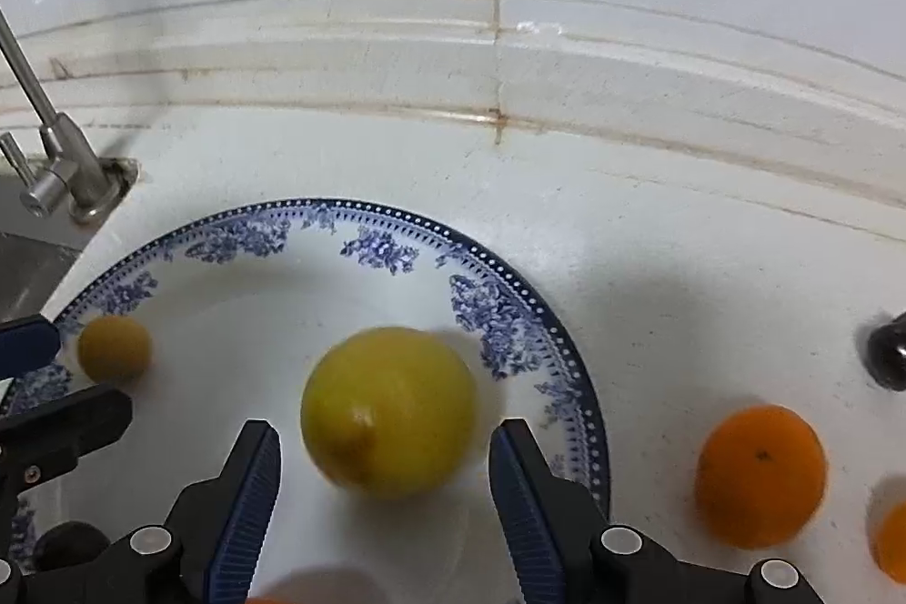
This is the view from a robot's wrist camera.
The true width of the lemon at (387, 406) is 4.4 centimetres.
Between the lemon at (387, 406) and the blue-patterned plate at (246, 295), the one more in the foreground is the lemon.
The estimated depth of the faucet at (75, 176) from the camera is 27.4 centimetres.
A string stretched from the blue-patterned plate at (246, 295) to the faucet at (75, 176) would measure 14.9 centimetres.
